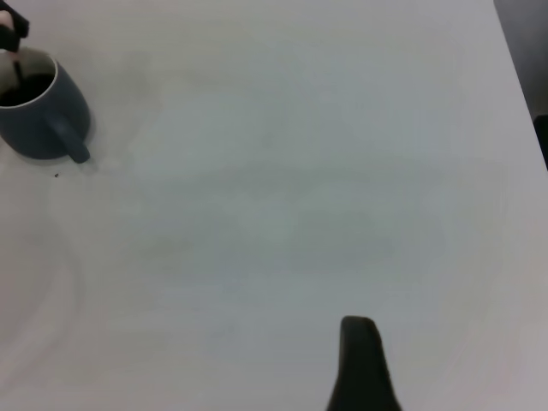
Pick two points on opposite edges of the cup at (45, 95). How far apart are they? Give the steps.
True size ≈ 10.8 cm
Opposite edges: (45, 52), (45, 158)
Apparent size = 158 - 52 = 106 px
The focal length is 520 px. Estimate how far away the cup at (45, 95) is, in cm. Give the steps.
Depth = focal length × true size / apparent size = 520 × 10.8 / 106 = 53.0 cm
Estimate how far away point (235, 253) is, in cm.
51.1
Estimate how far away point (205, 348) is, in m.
0.466
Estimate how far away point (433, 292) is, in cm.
49.4
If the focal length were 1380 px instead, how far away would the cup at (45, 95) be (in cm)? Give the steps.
Depth = focal length × true size / apparent size = 1380 × 10.8 / 106 = 140.6 cm
